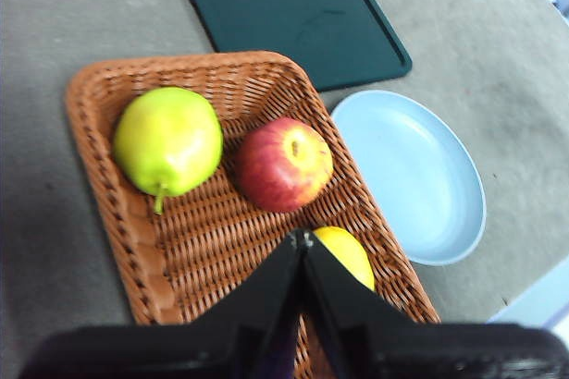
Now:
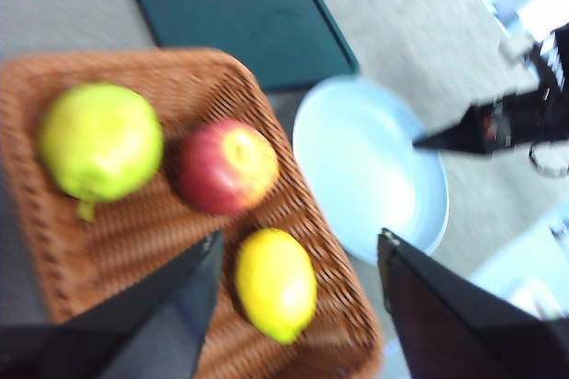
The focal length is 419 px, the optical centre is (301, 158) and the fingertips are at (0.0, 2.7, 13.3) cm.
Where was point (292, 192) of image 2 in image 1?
[348, 189]
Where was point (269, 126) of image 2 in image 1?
[324, 123]
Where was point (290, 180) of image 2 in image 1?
[346, 177]
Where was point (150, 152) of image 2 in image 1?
[212, 150]
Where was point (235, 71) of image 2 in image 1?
[289, 71]
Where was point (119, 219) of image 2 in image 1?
[185, 214]
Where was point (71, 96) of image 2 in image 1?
[141, 98]
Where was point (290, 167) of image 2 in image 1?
[344, 164]
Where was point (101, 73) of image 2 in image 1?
[164, 76]
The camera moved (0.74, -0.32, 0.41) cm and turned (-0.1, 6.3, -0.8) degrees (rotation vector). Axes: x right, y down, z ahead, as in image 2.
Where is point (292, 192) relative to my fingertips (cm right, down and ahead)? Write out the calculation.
In image 1: (348, 189)
Lens distortion: small
Without the rotation = (348, 189) rotated by (0.1, -6.3, 0.8) degrees = (301, 188)
Shift in x = 301 - 292 = 9 px, too small to triangulate
Estimated depth: about 35.0 cm
Right of the camera = (x - centre x) * depth / focal length = (292 - 301) * 35.0 / 419 = -0.8 cm
Down from the camera = (y - centre y) * depth / focal length = (192 - 158) * 35.0 / 419 = 2.8 cm
Offset = (right, down, depth) - fingertips = (-0.8, 2.8, 35.0) - (0.0, 2.7, 13.3) = (-0.8, 0.1, 21.7) cm
Would closing now pinch that exact spot? no
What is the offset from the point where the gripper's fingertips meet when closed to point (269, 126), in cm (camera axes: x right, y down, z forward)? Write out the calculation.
In image 1: (324, 123)
Lens distortion: small
Without the rotation = (324, 123) rotated by (0.1, -6.3, 0.8) degrees = (278, 122)
Shift in x = 278 - 269 = 9 px, too small to triangulate
Estimated depth: about 36.0 cm
Right of the camera = (x - centre x) * depth / focal length = (269 - 301) * 36.0 / 419 = -2.7 cm
Down from the camera = (y - centre y) * depth / focal length = (126 - 158) * 36.0 / 419 = -2.7 cm
Offset = (right, down, depth) - fingertips = (-2.7, -2.7, 36.0) - (0.0, 2.7, 13.3) = (-2.7, -5.4, 22.7) cm
Would closing now pinch that exact spot? no
